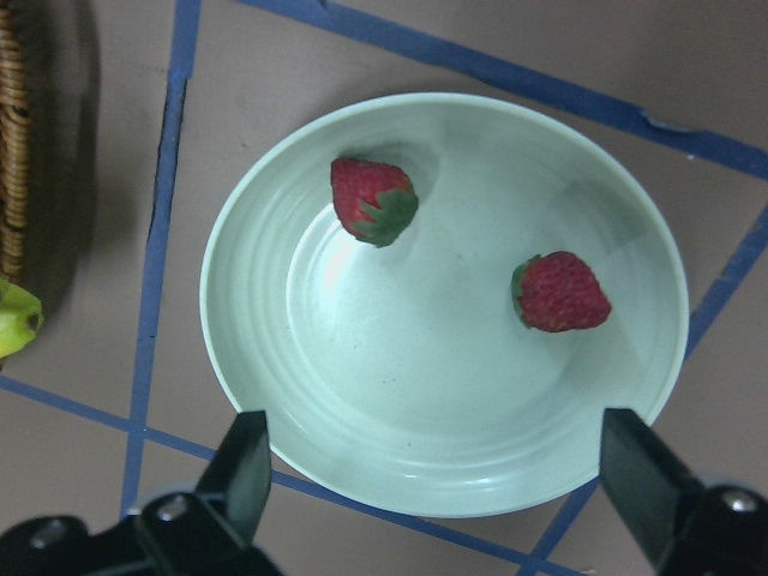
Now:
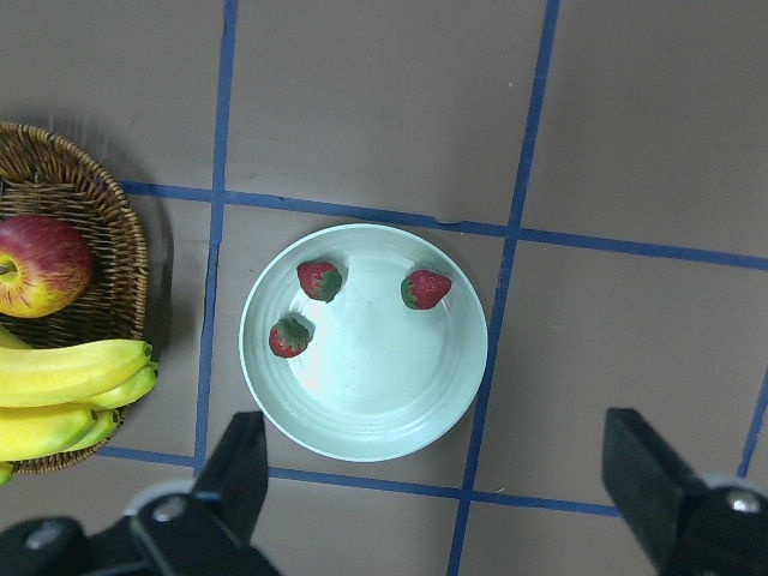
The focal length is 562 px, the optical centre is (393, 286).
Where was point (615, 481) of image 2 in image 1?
on the gripper
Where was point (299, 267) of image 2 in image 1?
[336, 163]
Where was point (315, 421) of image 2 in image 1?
[321, 425]
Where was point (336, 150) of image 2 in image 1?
out of view
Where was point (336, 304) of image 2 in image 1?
[396, 247]
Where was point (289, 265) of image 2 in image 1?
[318, 154]
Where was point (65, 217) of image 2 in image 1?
out of view
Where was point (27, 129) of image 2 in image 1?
out of view
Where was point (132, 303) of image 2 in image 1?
[2, 174]
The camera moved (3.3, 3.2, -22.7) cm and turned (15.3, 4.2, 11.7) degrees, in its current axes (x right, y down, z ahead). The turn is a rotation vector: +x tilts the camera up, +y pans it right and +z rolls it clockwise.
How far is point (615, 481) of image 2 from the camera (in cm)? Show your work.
In image 1: it moves with the camera, so can't triangulate
Depth by eye ≈ 13.7 cm
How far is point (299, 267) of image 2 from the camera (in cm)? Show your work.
In image 1: (336, 163)
Lens distortion: small
Without the rotation = (336, 163) rotated by (-15.3, -4.2, -11.7) degrees = (287, 332)
Disparity in y = 332 − 267 = 65 px
Pixels from centre = 332 − 286 = 46 px
Depth = (focal length × move down − pixels from centre × move ahead) / disparity = (562 × 3.2 − 46 × (-22.7)) / 65 = (1798.4 − (-1044.2)) / 65 = 2842.6 / 65 = 43.7 cm
